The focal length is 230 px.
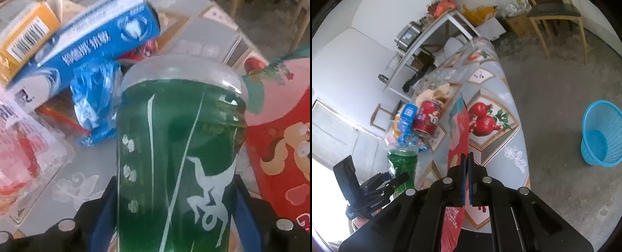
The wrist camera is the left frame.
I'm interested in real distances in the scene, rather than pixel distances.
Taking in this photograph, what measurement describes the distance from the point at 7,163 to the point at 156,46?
22.5 centimetres

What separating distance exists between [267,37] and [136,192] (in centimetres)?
127.5

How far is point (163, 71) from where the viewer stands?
0.10m

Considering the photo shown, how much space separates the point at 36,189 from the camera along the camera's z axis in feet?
0.64

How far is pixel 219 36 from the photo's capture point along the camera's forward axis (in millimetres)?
304

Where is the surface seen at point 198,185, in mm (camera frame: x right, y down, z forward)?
(18, 24, 92)

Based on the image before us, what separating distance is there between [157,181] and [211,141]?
0.090 feet

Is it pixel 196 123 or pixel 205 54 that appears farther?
pixel 205 54

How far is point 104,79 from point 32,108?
10.8 centimetres

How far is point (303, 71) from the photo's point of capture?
0.18 meters

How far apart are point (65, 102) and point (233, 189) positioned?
0.20m

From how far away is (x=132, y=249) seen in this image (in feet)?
0.29

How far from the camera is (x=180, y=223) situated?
0.290ft

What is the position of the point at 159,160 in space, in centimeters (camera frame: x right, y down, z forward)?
(0.2, 1.4, 9.2)

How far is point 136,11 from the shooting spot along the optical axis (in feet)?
0.53

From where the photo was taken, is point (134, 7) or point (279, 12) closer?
point (134, 7)

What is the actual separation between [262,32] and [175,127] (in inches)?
50.26

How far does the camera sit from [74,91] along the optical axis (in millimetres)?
162

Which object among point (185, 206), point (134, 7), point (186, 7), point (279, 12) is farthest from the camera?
point (279, 12)

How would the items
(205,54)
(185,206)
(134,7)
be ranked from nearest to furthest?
(185,206)
(134,7)
(205,54)

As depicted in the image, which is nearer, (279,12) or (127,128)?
(127,128)

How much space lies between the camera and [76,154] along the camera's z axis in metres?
0.21

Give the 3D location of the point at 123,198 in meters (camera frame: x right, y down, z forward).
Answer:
(-0.013, 0.031, 0.095)
